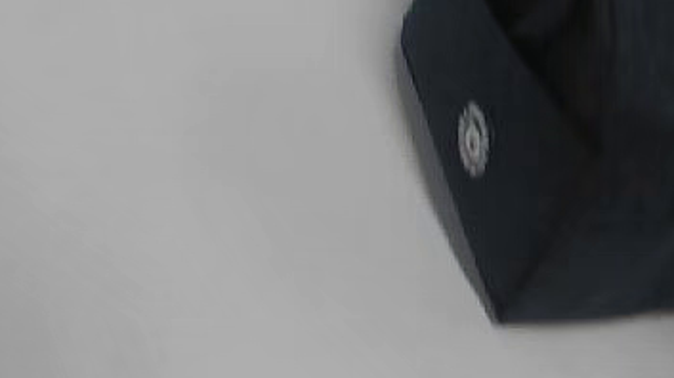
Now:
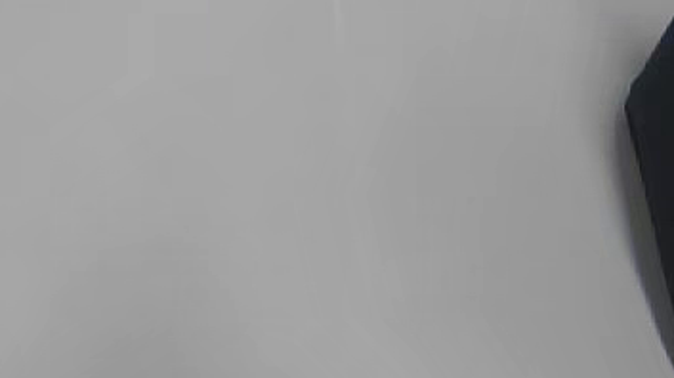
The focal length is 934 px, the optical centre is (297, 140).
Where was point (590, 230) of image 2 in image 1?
[385, 169]
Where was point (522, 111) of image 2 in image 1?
[307, 60]
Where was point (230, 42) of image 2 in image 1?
[1, 37]
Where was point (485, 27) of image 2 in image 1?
out of view
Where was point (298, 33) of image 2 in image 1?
[73, 15]
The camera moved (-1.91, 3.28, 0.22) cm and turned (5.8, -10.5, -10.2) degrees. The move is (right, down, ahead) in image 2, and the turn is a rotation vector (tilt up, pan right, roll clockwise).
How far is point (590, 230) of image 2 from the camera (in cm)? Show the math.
In image 1: (385, 169)
Lens distortion: small
With the camera's turn undone = (385, 169) rotated by (-5.8, 10.5, 10.2) degrees = (548, 298)
Parallax in y = 298 − 230 = 68 px
Pixels from centre = 298 − 140 = 158 px
Depth = (focal length × move down − pixels from centre × move ahead) ÷ parallax = (934 × 3.28 − 158 × 0.22) ÷ 68 = (3063.52 − 34.76) ÷ 68 = 3028.76 ÷ 68 = 44.5 cm
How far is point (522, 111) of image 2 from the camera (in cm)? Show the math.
In image 1: (307, 60)
Lens distortion: small
With the camera's turn undone = (307, 60) rotated by (-5.8, 10.5, 10.2) degrees = (485, 172)
Parallax in y = 172 − 111 = 61 px
Pixels from centre = 172 − 140 = 32 px
Depth = (focal length × move down − pixels from centre × move ahead) ÷ parallax = (934 × 3.28 − 32 × 0.22) ÷ 61 = (3063.52 − 7.04) ÷ 61 = 3056.48 ÷ 61 = 50.1 cm
